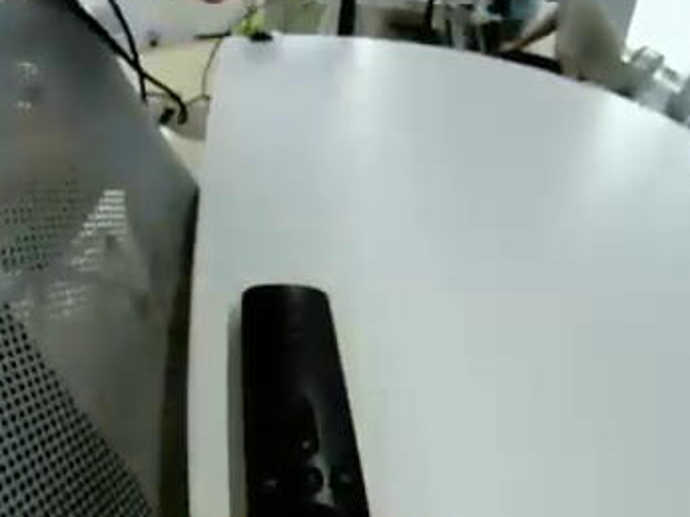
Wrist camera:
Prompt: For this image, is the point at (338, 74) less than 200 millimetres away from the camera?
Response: No.

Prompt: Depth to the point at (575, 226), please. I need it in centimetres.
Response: 27.7 centimetres.

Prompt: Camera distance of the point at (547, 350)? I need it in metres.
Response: 0.185 metres.

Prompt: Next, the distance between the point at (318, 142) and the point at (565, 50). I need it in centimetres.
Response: 189.0 centimetres.

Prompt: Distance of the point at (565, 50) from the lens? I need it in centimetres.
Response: 159.9 centimetres.

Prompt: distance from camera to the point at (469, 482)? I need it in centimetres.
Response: 13.3 centimetres.

